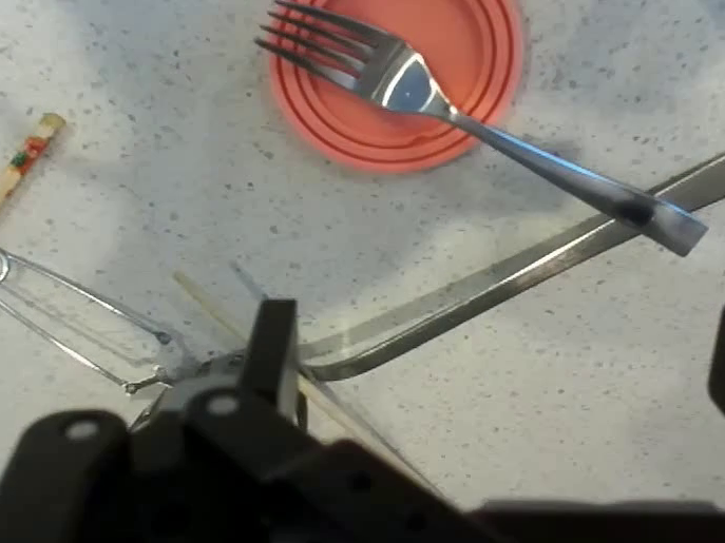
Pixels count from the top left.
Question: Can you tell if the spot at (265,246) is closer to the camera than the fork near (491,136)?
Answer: No.

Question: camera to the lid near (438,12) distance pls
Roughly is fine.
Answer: Approximately 0.27 meters.

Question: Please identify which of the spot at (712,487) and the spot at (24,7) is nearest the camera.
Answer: The spot at (24,7).

